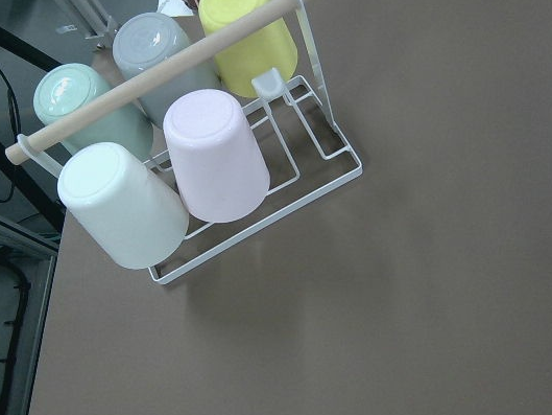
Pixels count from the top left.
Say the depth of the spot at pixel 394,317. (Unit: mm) 409 millimetres.
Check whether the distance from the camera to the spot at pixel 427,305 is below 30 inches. yes
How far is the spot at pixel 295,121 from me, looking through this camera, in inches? Somewhere near 20.0 inches.
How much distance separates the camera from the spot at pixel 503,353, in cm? Close to 37.8 centimetres.
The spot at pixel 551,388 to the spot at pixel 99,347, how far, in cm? ~38.8 centimetres
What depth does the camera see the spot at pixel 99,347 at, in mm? 460 millimetres from the camera.
